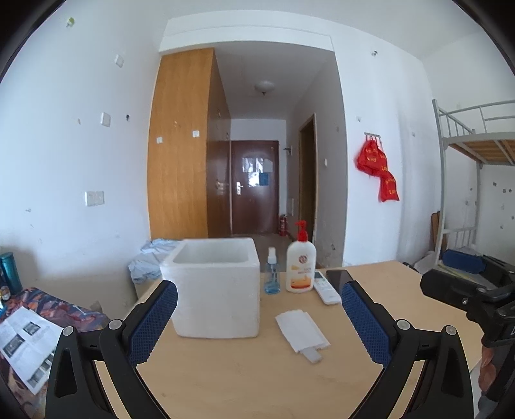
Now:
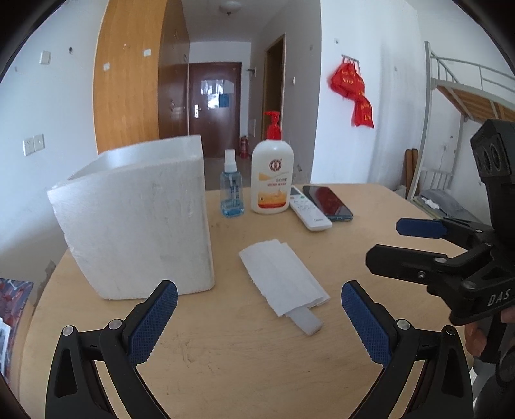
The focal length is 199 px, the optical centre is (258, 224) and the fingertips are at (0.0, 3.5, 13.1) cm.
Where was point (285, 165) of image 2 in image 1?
[310, 259]
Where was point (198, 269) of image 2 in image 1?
[250, 324]
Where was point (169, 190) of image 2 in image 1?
[240, 281]
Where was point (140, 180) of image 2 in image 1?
[226, 275]
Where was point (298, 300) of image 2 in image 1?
[308, 344]
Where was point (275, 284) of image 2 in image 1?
[296, 335]
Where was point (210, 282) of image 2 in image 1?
[256, 332]
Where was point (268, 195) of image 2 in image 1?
[298, 279]
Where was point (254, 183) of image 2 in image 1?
[288, 272]
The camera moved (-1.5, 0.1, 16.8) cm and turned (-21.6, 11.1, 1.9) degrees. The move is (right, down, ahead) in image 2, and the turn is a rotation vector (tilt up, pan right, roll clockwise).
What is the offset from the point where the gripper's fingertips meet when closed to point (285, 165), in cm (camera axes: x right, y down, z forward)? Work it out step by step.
In image 1: (310, 259)
Lens distortion: too large to triangulate
Depth by eye ~ 35.3 cm
Right of the camera ~ 5.0 cm
Down from the camera ~ -10.9 cm
From the fingertips = (right, down, depth) - fingertips = (5.0, -10.9, 35.3) - (0.0, 3.5, 13.1) = (5.0, -14.4, 22.2) cm
Is that point where the fingertips would close? no
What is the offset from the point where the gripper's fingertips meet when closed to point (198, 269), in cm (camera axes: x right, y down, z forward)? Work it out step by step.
In image 1: (250, 324)
Lens distortion: too large to triangulate
Depth by eye ~ 20.8 cm
Right of the camera ~ -6.6 cm
Down from the camera ~ 5.0 cm
From the fingertips = (right, down, depth) - fingertips = (-6.6, 5.0, 20.8) - (0.0, 3.5, 13.1) = (-6.6, 1.5, 7.7) cm
Is that point where the fingertips would close? no
